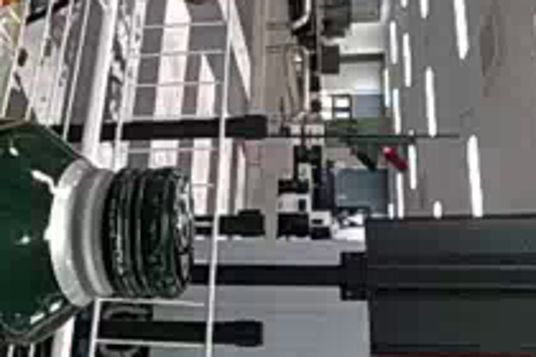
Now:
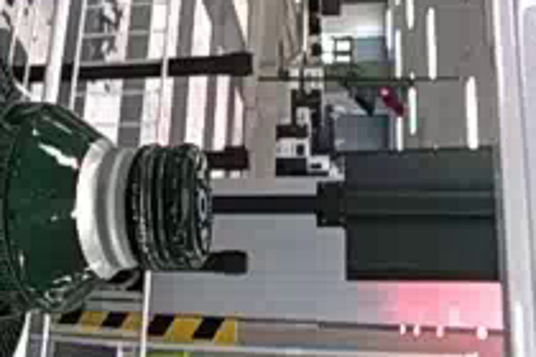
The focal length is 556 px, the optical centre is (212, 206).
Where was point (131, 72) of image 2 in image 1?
[137, 131]
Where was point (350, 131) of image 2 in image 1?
[351, 186]
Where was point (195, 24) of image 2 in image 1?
[200, 82]
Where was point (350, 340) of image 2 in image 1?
out of view
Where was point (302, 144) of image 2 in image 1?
[303, 199]
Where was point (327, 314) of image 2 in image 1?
out of view
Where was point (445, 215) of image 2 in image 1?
[478, 289]
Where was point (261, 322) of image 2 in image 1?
out of view
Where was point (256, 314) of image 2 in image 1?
out of view
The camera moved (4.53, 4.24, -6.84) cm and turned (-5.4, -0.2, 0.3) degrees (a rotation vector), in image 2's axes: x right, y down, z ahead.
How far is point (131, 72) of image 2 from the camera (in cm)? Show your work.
Match in image 1: (137, 131)
Lens distortion: small
Without the rotation = (137, 131) rotated by (5.4, 0.2, -0.3) degrees = (137, 77)
Shift in x = 137 - 131 = 6 px, too small to triangulate
Estimated depth ≈ 177.5 cm
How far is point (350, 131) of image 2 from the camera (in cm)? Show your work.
Match in image 1: (351, 186)
Lens distortion: small
Without the rotation = (351, 186) rotated by (5.4, 0.2, -0.3) degrees = (354, 132)
Shift in x = 354 - 350 = 4 px, too small to triangulate
Estimated depth ≈ 911.4 cm
